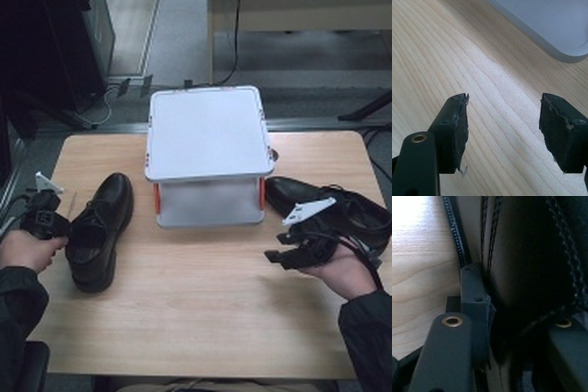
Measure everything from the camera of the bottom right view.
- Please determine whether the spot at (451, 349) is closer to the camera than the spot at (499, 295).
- yes
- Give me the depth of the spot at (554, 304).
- 7.2cm
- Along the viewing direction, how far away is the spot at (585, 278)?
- 6.7cm
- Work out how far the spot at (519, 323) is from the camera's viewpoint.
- 7.9cm
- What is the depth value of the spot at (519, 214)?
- 7.6cm
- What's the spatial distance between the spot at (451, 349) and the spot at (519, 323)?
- 2.5cm
